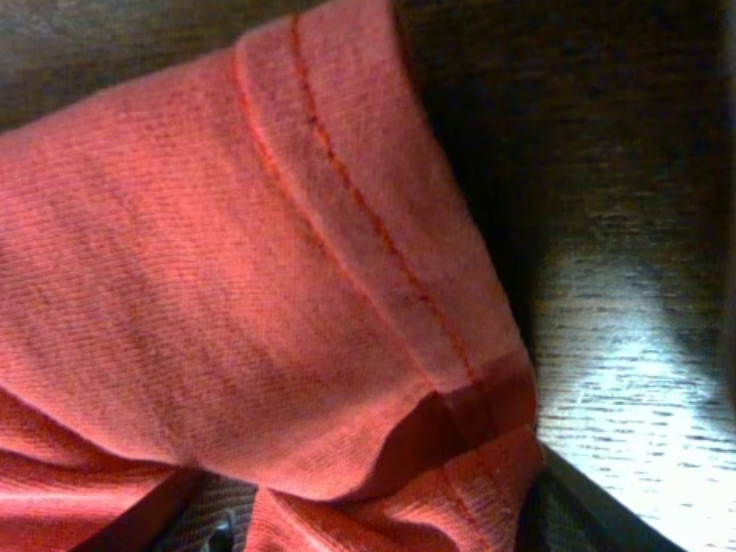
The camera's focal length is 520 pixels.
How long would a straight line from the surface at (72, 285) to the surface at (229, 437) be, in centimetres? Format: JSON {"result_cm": 3.2}
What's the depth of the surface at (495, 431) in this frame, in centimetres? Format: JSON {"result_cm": 8.5}
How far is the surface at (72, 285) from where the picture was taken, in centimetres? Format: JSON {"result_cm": 7.2}
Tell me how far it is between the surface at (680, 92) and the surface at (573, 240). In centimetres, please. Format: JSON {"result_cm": 2.3}
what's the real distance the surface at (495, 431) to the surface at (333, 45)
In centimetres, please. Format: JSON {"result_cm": 6.3}
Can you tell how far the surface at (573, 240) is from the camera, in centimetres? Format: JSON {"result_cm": 7.3}
